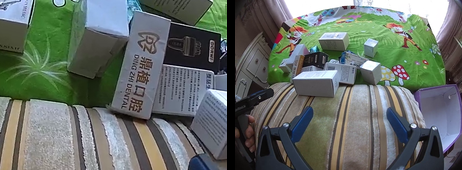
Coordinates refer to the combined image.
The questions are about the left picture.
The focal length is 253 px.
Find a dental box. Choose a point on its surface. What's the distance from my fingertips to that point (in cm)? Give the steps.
Where the fingertips would meet: pixel (84, 147), depth ≈ 13.1 cm
Dental box: pixel (141, 64), depth ≈ 18.3 cm
Forward = object depth - fingertip depth = 18.3 - 13.1 = 5.2 cm
Right of the fingertips ≈ 4.2 cm
Down from the fingertips ≈ -4.7 cm
Distance = √(forward² + right² + down²) = √(5.2² + 4.2² + (-4.7)²) = 8.2 cm
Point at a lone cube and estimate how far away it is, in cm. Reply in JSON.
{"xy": [7, 19], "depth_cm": 19.0}
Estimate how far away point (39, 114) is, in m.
0.164
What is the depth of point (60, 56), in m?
0.238
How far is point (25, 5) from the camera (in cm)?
20.3
